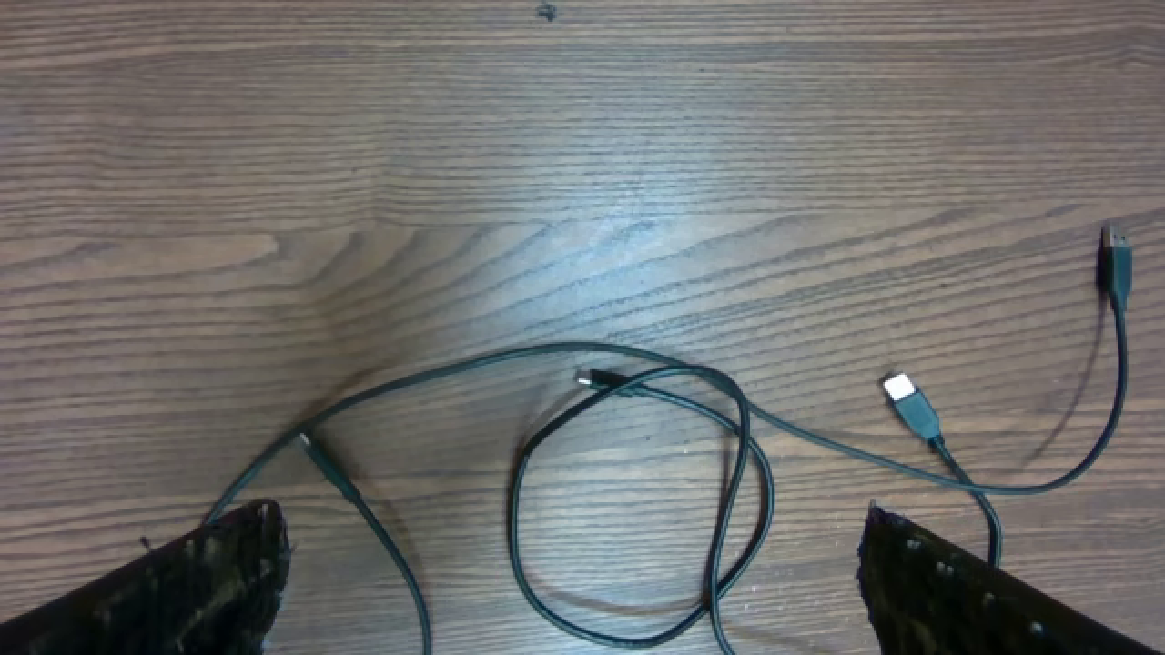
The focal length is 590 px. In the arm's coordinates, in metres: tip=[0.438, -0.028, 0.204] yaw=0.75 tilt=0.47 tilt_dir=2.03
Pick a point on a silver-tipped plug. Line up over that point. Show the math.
Silver-tipped plug: pixel (901, 390)
Going straight down, the gripper lands at: (522, 390)
Error right in the picture ≈ 0.212 m
Error up in the picture ≈ -0.002 m
Picture right, in the arm's axes = (cos(yaw), sin(yaw)) = (cos(0.75), sin(0.75)) = (0.732, 0.682)
Picture up, in the arm's axes = (-sin(yaw), cos(yaw)) = (-0.682, 0.732)
Move = error right × picture right + error up × picture up = 0.212 × (0.732, 0.682) + (-0.002) × (-0.682, 0.732) = (0.157, 0.143) m
Target = tip + move = (0.438, -0.028) + (0.157, 0.143) = (0.595, 0.115) m
Length of the move = √(0.157² + 0.143²) = 0.212 m
Lined up before moving (within 0.02 m)? 0.212 ≥ 0.02, so no
